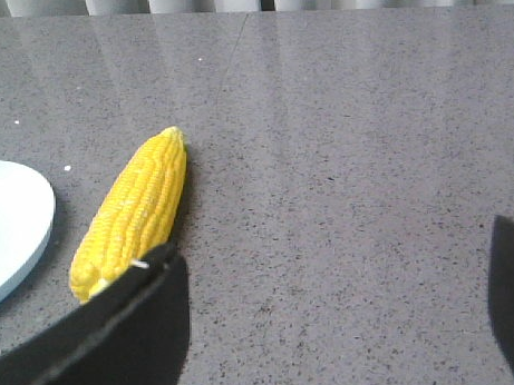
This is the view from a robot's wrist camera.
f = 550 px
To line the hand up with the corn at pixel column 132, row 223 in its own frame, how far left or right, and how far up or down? Move the gripper 13.4 centimetres left and 11.2 centimetres down.
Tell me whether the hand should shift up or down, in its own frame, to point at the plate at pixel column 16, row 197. It's down.
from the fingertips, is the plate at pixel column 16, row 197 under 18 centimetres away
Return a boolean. false
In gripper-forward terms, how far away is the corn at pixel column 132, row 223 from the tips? The corn at pixel column 132, row 223: 21.5 centimetres.
